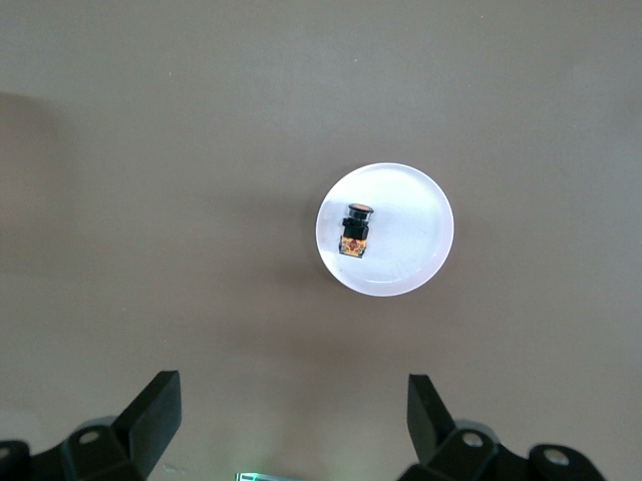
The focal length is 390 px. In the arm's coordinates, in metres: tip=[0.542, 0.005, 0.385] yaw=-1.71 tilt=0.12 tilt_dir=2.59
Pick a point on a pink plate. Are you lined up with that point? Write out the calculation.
Pink plate: pixel (386, 227)
Spot straight below the gripper: (326, 221)
Error right in the image ≈ 0.083 m
Error up in the image ≈ -0.009 m
Image right, in the arm's axes = (cos(yaw), sin(yaw)) = (cos(-1.71), sin(-1.71)) = (-0.139, -0.990)
Image up, in the arm's axes = (-sin(yaw), cos(yaw)) = (0.990, -0.139)
Move = error right * image right + error up * image up = 0.083 * (-0.139, -0.990) + (-0.009) * (0.990, -0.139) = (-0.020, -0.081) m
New position = tip + move = (0.542, 0.005) + (-0.020, -0.081) = (0.522, -0.076) m
Distance to move = sqrt((-0.020)^2 + (-0.081)^2) = 0.083 m
Lined up (within 0.02 m)? 0.083 >= 0.02, so no
